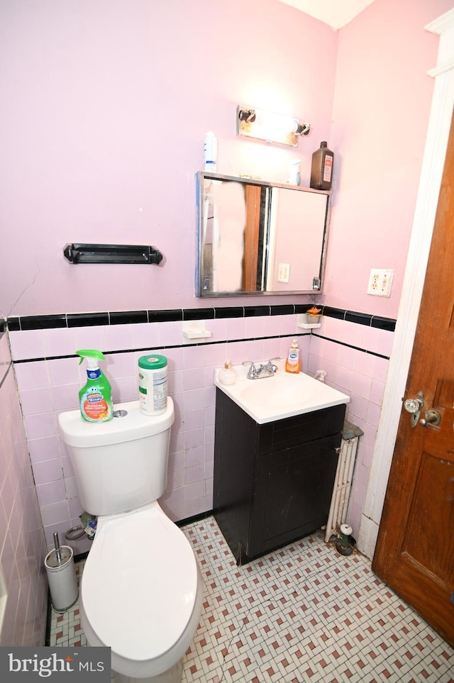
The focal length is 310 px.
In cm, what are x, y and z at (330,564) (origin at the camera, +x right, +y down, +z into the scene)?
(50, 108, 147)

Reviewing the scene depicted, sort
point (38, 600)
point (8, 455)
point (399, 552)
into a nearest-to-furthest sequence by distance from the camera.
1. point (8, 455)
2. point (38, 600)
3. point (399, 552)

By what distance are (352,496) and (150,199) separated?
1.68 metres

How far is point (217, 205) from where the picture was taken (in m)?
1.30

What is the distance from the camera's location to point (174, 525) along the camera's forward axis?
1129 millimetres

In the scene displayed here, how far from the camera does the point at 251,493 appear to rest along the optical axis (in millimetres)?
1277

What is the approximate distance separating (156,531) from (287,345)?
1.05 m

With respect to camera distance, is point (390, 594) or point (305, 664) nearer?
point (305, 664)

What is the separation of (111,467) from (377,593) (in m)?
1.29

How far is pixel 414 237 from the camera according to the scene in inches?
45.0

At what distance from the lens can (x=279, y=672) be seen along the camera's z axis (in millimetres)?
1081

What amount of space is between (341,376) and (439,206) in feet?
2.73

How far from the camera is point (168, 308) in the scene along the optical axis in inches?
52.2

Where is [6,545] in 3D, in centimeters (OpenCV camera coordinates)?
(-57, 52, 79)

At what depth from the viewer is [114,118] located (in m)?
1.09

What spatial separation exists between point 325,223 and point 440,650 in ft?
6.02

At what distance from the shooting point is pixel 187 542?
1.05 m

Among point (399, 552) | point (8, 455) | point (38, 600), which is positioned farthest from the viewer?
point (399, 552)

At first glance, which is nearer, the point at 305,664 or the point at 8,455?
the point at 8,455

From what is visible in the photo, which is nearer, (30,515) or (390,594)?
(30,515)

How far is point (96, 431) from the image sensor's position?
108 cm

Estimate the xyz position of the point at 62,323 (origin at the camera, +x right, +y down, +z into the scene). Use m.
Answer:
(-0.62, -0.07, 1.15)

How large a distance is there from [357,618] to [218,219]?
1756mm
